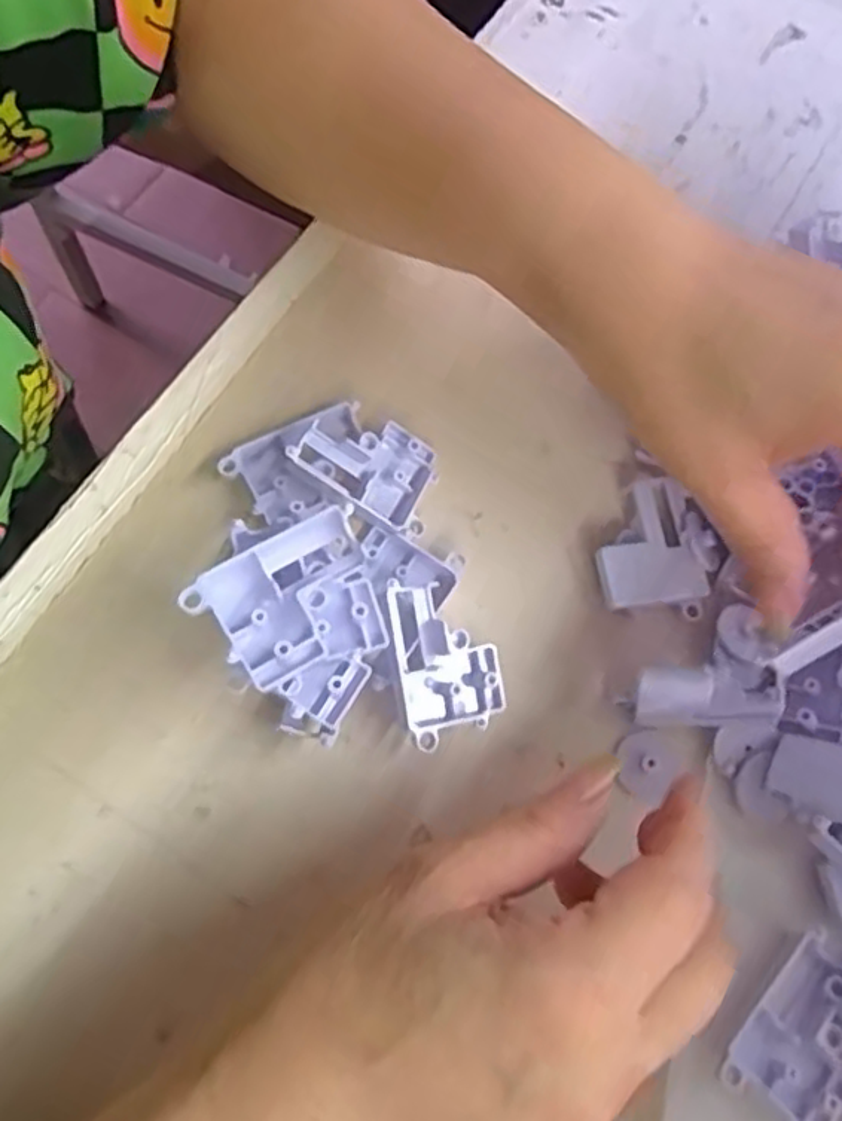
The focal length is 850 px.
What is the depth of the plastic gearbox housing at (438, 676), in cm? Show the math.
Edge pixels: (397, 580), (426, 752)
True size ≈ 5.7 cm
Size in the image = sqrt((426 - 397)^2 + (752 - 580)^2) = 174 px
Depth = focal length * true size / size in the image = 850 * 5.7 / 174 = 27.8 cm
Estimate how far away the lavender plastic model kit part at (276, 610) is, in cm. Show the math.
Edge pixels: (180, 607), (347, 516)
True size ≈ 5.3 cm
Size in the image = sqrt((347 - 180)^2 + (607 - 516)^2) = 190 px
Depth = focal length * true size / size in the image = 850 * 5.3 / 190 = 23.7 cm
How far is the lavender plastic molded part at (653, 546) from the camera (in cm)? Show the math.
Edge pixels: (657, 477), (657, 607)
True size ≈ 4.6 cm
Size in the image = 607 - 477 = 130 px
Depth = focal length * true size / size in the image = 850 * 4.6 / 130 = 30.1 cm
